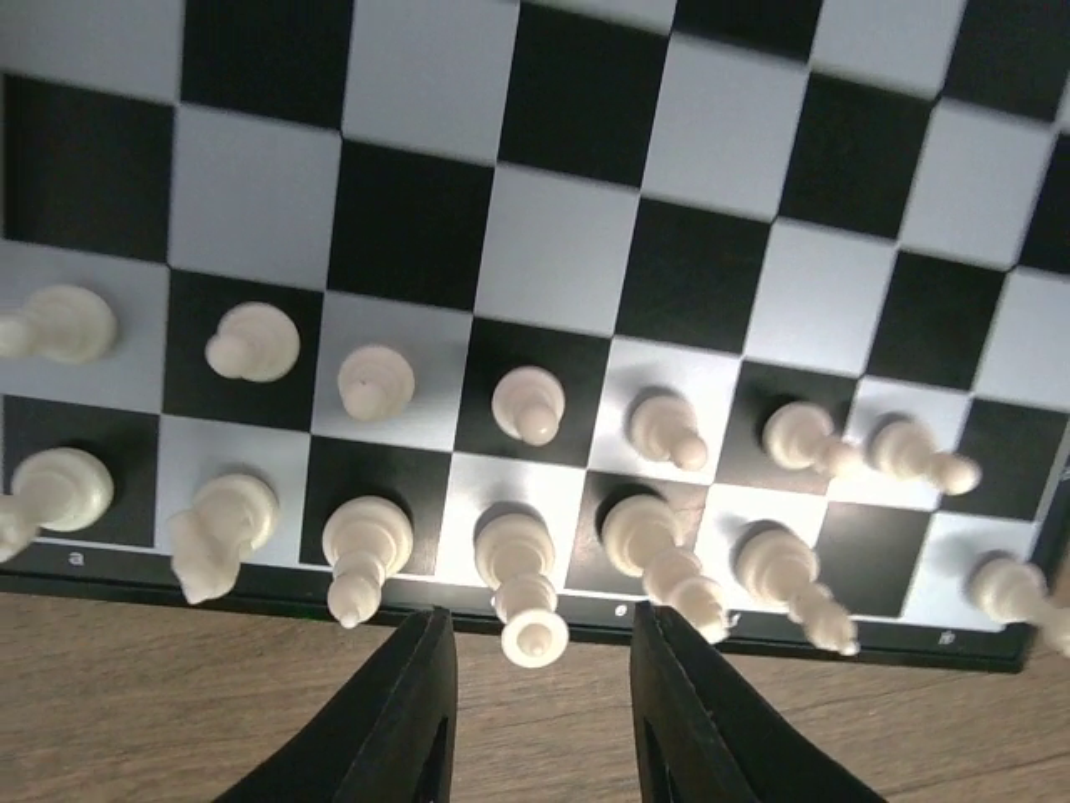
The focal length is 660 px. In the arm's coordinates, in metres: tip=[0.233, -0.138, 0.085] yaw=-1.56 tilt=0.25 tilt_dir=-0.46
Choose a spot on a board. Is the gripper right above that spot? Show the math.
Board: at (744, 208)
Going straight down, the gripper lands at: (515, 504)
Error right in the image ≈ 0.052 m
Error up in the image ≈ 0.066 m
Image right, in the arm's axes = (cos(yaw), sin(yaw)) = (cos(-1.56), sin(-1.56)) = (0.011, -1.000)
Image up, in the arm's axes = (-sin(yaw), cos(yaw)) = (1.000, 0.011)
Move = error right * image right + error up * image up = 0.052 * (0.011, -1.000) + 0.066 * (1.000, 0.011) = (0.067, -0.051) m
Goal = tip + move = (0.233, -0.138) + (0.067, -0.051) = (0.300, -0.189) m
Length of the move = sqrt(0.067^2 + (-0.051)^2) = 0.084 m
Lined up (within 0.02 m)? 0.084 >= 0.02, so no
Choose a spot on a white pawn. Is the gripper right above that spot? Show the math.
White pawn: at (64, 325)
Going straight down, the gripper lands at: (515, 504)
Error right in the image ≈ -0.087 m
Error up in the image ≈ 0.044 m
Image right, in the arm's axes = (cos(yaw), sin(yaw)) = (cos(-1.56), sin(-1.56)) = (0.011, -1.000)
Image up, in the arm's axes = (-sin(yaw), cos(yaw)) = (1.000, 0.011)
Move = error right * image right + error up * image up = -0.087 * (0.011, -1.000) + 0.044 * (1.000, 0.011) = (0.043, 0.087) m
Goal = tip + move = (0.233, -0.138) + (0.043, 0.087) = (0.276, -0.051) m
Length of the move = sqrt(0.043^2 + 0.087^2) = 0.097 m
Lined up (within 0.02 m)? 0.097 >= 0.02, so no
